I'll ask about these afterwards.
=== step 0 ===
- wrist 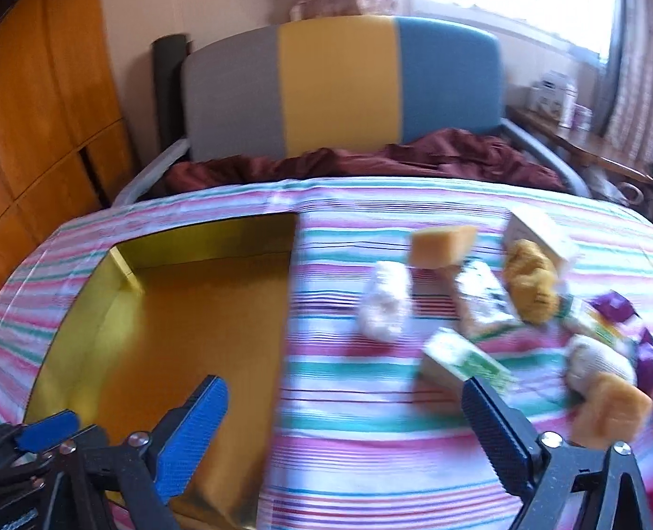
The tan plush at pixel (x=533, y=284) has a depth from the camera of 215 millimeters.
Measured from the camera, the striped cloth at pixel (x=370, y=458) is 159 millimeters away.
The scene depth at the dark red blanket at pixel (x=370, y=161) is 480 millimeters.
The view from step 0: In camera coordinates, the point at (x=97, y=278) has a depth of 286 millimeters.
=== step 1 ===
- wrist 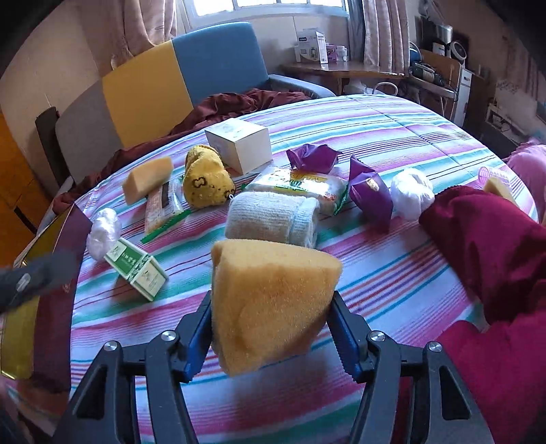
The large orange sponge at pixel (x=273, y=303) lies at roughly 87 millimeters from the camera.
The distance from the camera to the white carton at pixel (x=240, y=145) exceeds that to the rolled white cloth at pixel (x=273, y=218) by 87 millimeters.
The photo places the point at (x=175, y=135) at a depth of 417 millimeters.
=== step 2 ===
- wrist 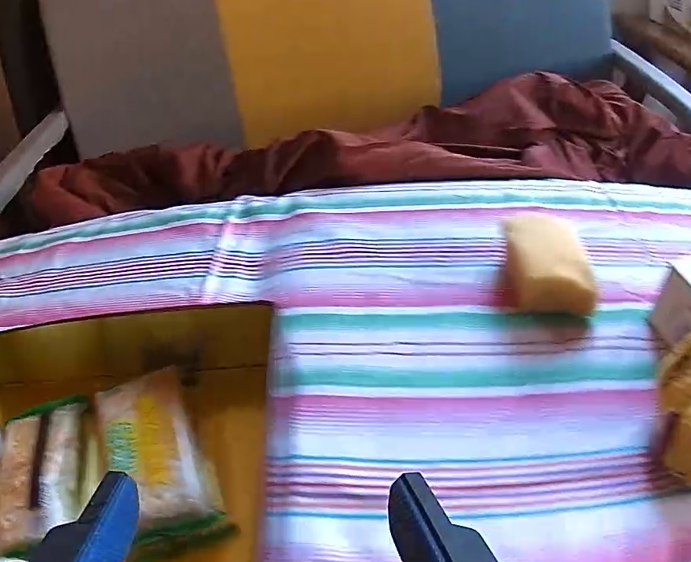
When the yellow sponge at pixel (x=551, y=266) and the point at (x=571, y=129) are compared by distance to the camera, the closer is the yellow sponge at pixel (x=551, y=266).
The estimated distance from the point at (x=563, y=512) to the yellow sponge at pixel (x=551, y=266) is 145 millimeters.
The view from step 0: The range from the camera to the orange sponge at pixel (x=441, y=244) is 244 millimeters.
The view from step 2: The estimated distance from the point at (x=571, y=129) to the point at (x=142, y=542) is 612 millimeters.
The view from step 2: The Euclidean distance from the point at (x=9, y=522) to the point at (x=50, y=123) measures 892 millimeters.
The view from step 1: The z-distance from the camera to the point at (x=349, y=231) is 177 millimeters.
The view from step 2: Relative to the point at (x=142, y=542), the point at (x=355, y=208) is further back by 204 millimeters.
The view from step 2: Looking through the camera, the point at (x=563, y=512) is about 198 millimeters away.
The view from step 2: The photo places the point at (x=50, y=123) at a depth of 820 millimeters.
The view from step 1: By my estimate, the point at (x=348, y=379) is 104 millimeters from the camera.
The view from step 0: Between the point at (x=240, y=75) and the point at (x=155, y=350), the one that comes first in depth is the point at (x=155, y=350).
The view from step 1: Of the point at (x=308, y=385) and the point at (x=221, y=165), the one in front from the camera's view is the point at (x=308, y=385).
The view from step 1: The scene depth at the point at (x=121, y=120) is 651 millimeters.
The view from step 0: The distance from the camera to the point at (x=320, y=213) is 385 millimeters.
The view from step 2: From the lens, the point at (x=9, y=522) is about 179 millimeters away.
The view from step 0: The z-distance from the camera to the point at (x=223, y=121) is 885 millimeters.
